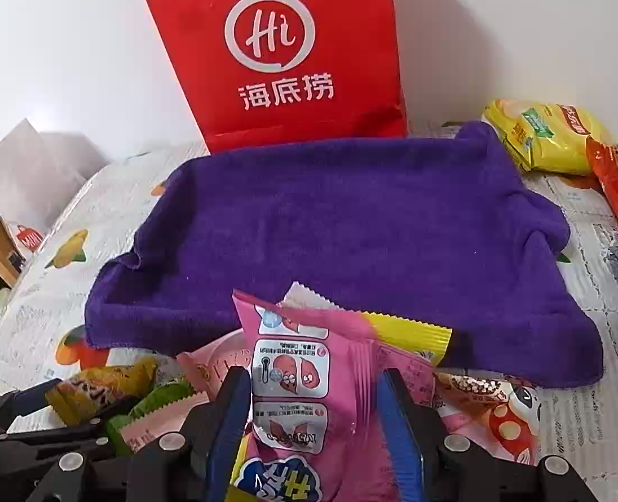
distance from camera to point column 195, row 34, in cm?
Answer:
28.0 cm
distance from camera to point column 466, row 264, in cm?
Answer:
24.0 cm
distance from camera to point column 270, row 229, in cm?
Answer:
30.6 cm
